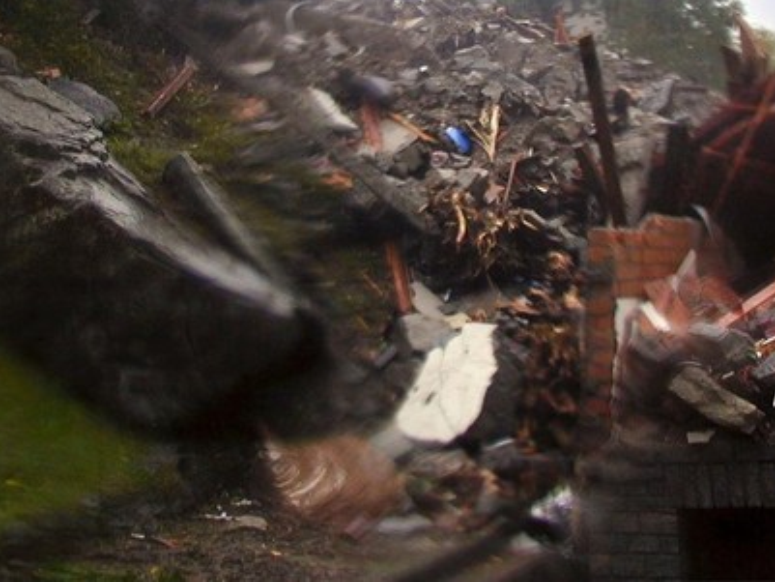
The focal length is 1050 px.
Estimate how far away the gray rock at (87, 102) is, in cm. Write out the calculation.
Opposite edges: (59, 77), (116, 123)
Actual size ≈ 32.8 cm
Size in the image = sqrt((116 - 59)^2 + (123 - 77)^2) = 73 px
Distance = focal length * actual size / size in the image = 1050 * 32.8 / 73 = 471.8 cm
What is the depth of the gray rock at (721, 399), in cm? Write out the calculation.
Opposite edges: (674, 372), (756, 430)
Actual size ≈ 32.0 cm
Size in the image = sqrt((756 - 674)^2 + (430 - 372)^2) = 100 px
Distance = focal length * actual size / size in the image = 1050 * 32.0 / 100 = 336.0 cm
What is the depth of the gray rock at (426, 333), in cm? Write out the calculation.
Opposite edges: (399, 331), (455, 331)
Actual size ≈ 21.2 cm
Size in the image = 455 - 399 = 56 px
Distance = focal length * actual size / size in the image = 1050 * 21.2 / 56 = 397.5 cm
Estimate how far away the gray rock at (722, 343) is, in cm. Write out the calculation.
Opposite edges: (689, 343), (756, 348)
Actual size ≈ 21.9 cm
Size in the image = sqrt((756 - 689)^2 + (348 - 343)^2) = 67 px
Distance = focal length * actual size / size in the image = 1050 * 21.9 / 67 = 343.2 cm
